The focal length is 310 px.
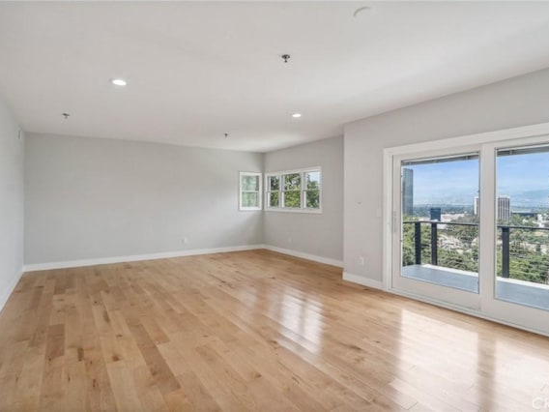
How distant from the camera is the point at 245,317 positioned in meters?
3.52

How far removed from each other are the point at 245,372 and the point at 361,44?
2.82 metres

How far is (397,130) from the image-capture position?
4.35 meters

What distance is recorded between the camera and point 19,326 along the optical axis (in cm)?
327

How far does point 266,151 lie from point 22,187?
5.23 m

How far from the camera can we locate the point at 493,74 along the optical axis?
3130mm

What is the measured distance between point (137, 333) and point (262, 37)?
9.83 feet

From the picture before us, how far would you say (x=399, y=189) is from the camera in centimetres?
442

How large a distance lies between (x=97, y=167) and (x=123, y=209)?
998 mm

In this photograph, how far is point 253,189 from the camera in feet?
27.9

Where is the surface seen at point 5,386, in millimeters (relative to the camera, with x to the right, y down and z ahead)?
(-1929, 1292, 2217)

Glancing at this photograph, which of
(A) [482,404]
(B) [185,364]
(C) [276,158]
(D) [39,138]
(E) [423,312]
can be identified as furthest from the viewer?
(C) [276,158]

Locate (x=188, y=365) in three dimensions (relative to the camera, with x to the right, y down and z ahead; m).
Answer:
(-0.70, 1.29, 2.50)

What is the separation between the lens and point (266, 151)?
8.28 meters

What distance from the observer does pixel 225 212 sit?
7942 mm

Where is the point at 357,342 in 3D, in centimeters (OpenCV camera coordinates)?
(78, 128, 287)

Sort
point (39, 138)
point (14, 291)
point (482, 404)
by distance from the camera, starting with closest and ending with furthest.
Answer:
1. point (482, 404)
2. point (14, 291)
3. point (39, 138)

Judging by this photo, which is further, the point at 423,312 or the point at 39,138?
the point at 39,138

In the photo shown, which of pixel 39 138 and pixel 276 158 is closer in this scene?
pixel 39 138

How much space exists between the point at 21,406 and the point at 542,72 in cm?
513

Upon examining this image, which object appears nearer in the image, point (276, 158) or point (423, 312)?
point (423, 312)

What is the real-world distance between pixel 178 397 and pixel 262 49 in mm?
2760

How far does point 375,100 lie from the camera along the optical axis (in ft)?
13.0
